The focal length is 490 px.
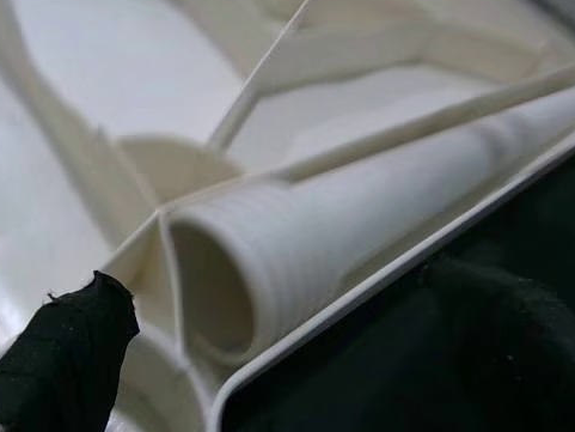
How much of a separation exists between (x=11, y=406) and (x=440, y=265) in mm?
77

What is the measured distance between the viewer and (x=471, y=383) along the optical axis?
0.084 m

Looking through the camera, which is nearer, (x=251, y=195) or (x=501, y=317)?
(x=501, y=317)

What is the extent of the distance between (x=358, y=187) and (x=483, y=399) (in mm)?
98

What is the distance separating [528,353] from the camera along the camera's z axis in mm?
71

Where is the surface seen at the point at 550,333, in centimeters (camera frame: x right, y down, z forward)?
(3.6, 1.6, 6.9)

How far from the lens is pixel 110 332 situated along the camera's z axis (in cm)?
8.5

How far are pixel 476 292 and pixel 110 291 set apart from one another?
6.5cm

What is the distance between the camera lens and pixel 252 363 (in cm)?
14.2

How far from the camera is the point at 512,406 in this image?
74mm

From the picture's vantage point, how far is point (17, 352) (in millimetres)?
66

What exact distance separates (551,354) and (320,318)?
3.83 inches

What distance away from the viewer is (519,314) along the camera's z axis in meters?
0.075

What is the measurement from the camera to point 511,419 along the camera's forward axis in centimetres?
7.4

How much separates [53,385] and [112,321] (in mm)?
24

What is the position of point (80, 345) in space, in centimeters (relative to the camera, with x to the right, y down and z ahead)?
(-3.1, 2.0, 7.2)

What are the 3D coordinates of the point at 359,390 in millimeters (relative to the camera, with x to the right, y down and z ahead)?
(27, 66, 184)

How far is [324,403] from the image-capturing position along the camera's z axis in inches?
6.88
